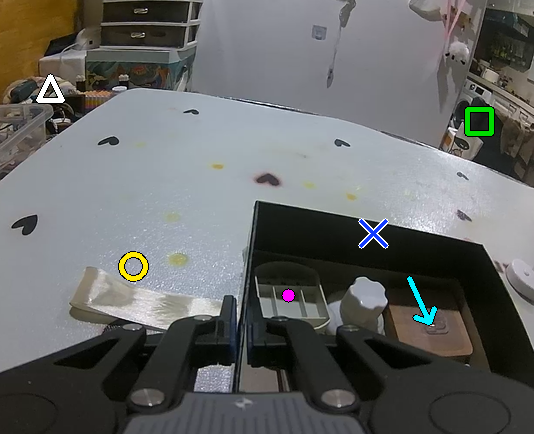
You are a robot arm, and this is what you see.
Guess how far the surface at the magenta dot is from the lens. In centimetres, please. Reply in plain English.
Somewhere near 22.2 centimetres.
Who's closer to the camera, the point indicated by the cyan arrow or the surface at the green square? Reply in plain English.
The point indicated by the cyan arrow is the nearer one.
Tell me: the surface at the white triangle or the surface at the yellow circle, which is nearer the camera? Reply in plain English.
That's the surface at the yellow circle.
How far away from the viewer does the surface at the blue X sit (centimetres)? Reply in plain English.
Looks like 22.9 centimetres.
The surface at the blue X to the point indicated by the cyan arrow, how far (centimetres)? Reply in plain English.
Estimated: 8.8 centimetres.
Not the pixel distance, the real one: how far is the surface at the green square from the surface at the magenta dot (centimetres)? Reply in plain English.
Roughly 130.4 centimetres in a straight line.
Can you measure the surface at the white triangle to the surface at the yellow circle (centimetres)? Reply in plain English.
Looks like 96.1 centimetres.
